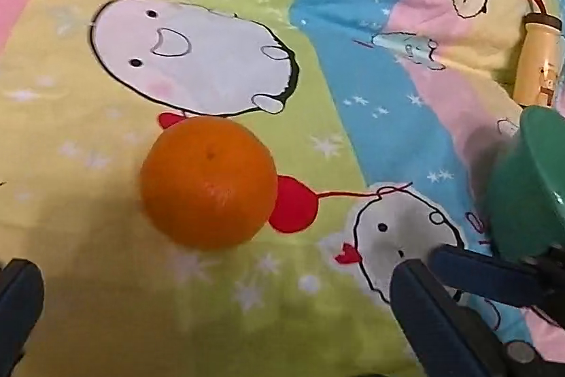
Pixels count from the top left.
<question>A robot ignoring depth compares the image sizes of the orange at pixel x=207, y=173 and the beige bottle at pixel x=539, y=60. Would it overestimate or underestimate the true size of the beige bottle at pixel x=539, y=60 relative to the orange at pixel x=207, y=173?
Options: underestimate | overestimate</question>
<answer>underestimate</answer>
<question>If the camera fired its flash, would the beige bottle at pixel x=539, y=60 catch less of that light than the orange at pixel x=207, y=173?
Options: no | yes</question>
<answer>yes</answer>
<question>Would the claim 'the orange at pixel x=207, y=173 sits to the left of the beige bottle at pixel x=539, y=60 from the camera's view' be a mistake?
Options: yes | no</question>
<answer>no</answer>
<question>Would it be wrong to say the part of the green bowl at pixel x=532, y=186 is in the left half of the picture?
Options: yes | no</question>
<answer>yes</answer>
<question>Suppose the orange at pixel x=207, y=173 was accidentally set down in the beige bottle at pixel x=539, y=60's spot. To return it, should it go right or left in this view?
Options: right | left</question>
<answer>left</answer>
